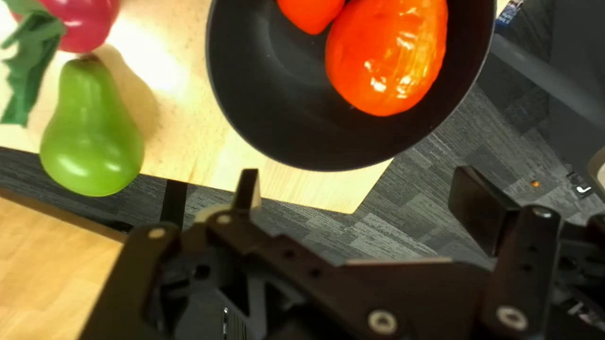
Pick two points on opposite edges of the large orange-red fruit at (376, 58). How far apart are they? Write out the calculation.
Actual span ≈ 7.3 cm
Edge pixels: (325, 58), (444, 58)
Span in the image = 444 - 325 = 119 px
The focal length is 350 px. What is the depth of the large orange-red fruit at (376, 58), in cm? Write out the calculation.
Depth = focal length · actual span / span in the image = 350 · 7.3 / 119 = 21.5 cm
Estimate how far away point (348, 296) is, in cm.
7.6
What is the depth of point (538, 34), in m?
1.214
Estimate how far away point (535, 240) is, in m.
0.095
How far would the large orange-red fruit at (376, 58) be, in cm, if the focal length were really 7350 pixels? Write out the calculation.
Depth = focal length · actual span / span in the image = 7350 · 7.3 / 119 = 450.9 cm
